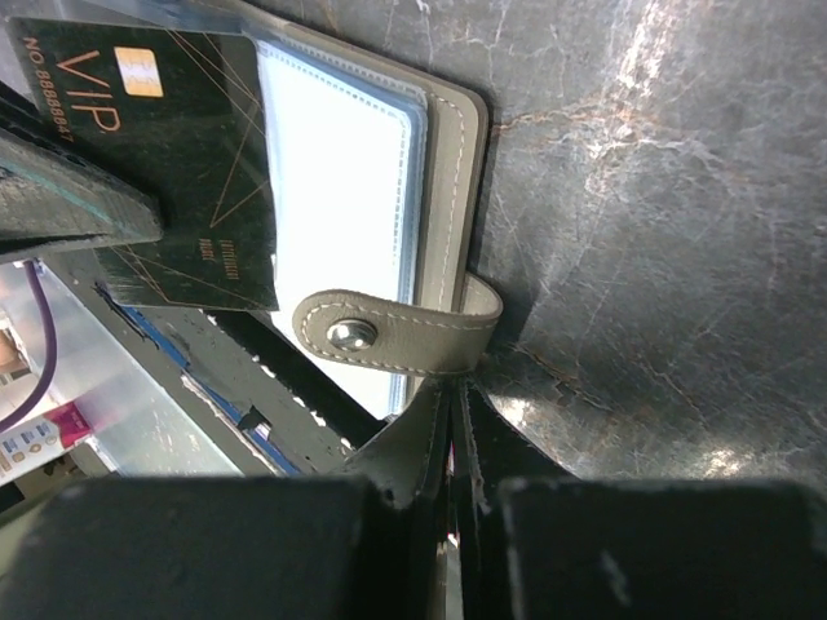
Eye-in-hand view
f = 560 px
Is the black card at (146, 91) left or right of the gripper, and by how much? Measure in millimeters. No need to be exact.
left by 75mm
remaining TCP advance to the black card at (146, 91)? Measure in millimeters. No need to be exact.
47mm
